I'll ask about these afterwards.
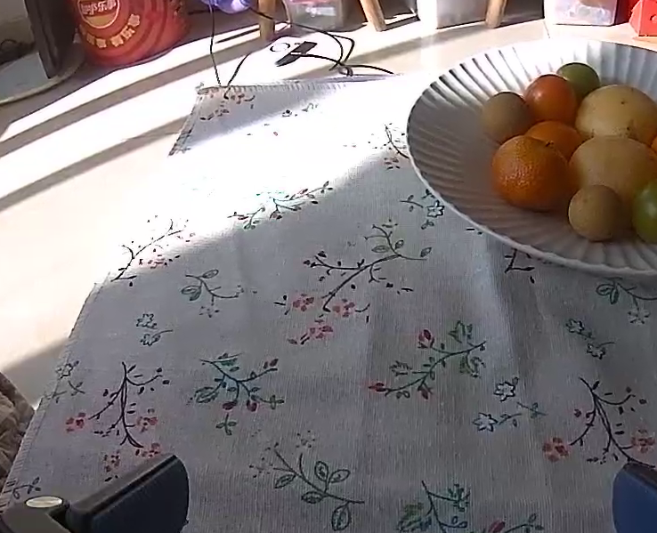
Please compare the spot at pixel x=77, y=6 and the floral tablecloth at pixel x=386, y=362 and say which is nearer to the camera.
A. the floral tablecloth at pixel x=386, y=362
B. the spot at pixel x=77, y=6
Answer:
A. the floral tablecloth at pixel x=386, y=362
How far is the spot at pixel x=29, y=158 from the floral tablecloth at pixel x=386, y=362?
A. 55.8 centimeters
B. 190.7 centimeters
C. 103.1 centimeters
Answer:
C. 103.1 centimeters
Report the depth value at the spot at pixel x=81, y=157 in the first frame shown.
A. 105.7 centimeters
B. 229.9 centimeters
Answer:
A. 105.7 centimeters
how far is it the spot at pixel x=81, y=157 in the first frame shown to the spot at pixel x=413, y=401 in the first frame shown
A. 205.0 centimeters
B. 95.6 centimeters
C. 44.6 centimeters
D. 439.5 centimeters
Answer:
B. 95.6 centimeters
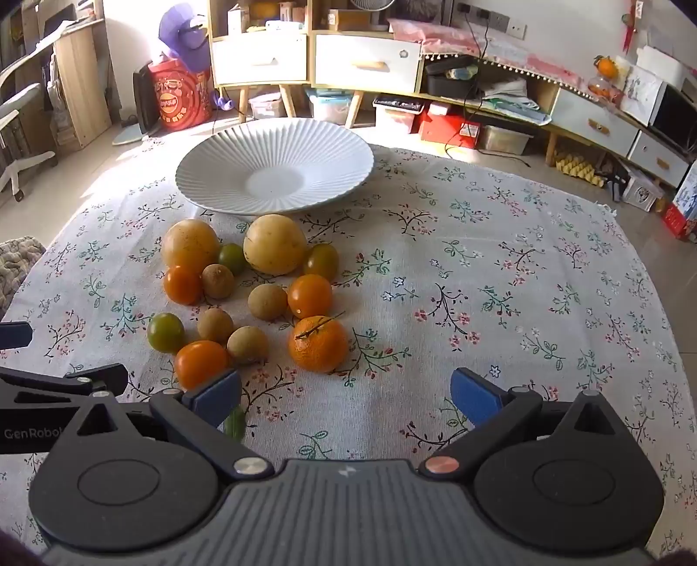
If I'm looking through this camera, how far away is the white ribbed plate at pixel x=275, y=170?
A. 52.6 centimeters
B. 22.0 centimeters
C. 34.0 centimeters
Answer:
C. 34.0 centimeters
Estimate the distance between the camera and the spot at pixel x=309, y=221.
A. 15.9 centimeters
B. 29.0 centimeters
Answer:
B. 29.0 centimeters
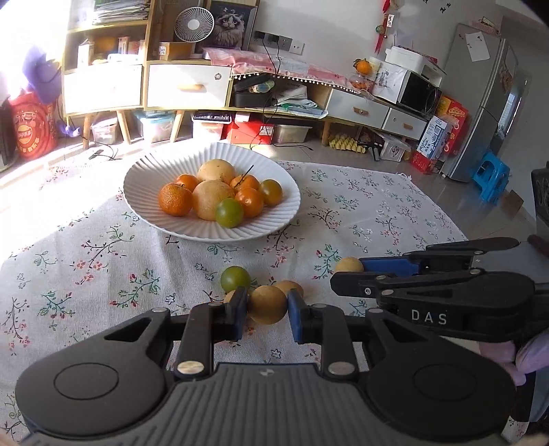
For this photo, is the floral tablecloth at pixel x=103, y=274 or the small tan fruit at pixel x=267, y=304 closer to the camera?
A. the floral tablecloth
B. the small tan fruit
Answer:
B. the small tan fruit
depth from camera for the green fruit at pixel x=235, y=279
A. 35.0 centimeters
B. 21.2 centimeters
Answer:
B. 21.2 centimeters
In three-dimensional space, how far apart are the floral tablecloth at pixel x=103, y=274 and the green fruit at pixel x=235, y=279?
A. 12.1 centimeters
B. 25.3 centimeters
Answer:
A. 12.1 centimeters
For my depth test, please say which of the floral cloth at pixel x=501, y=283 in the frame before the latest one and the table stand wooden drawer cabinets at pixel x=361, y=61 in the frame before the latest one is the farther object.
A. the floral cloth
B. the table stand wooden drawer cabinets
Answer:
B. the table stand wooden drawer cabinets
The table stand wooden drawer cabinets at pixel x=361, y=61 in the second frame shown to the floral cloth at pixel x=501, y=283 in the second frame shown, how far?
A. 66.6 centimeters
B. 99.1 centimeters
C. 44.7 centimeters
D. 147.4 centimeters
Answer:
B. 99.1 centimeters
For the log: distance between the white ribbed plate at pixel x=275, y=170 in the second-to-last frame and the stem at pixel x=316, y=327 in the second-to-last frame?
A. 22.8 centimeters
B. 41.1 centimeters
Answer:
A. 22.8 centimeters
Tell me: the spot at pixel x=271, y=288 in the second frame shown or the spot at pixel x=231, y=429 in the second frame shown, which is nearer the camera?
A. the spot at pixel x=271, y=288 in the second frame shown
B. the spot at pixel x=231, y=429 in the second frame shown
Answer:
B. the spot at pixel x=231, y=429 in the second frame shown
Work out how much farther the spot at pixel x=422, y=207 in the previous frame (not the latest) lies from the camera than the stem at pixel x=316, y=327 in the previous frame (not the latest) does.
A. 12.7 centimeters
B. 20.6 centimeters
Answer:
A. 12.7 centimeters
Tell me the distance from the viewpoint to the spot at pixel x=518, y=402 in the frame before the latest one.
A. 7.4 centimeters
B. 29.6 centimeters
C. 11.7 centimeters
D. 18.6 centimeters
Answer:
A. 7.4 centimeters
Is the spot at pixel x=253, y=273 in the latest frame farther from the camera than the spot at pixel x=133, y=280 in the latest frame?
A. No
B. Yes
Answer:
B. Yes
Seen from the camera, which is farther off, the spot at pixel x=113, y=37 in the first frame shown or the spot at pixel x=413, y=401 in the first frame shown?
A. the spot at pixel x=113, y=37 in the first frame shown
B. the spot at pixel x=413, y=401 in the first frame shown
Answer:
A. the spot at pixel x=113, y=37 in the first frame shown
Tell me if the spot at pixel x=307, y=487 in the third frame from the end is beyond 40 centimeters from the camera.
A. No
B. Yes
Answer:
A. No
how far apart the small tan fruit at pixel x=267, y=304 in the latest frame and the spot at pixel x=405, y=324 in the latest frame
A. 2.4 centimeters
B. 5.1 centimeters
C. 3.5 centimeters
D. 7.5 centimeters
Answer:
D. 7.5 centimeters
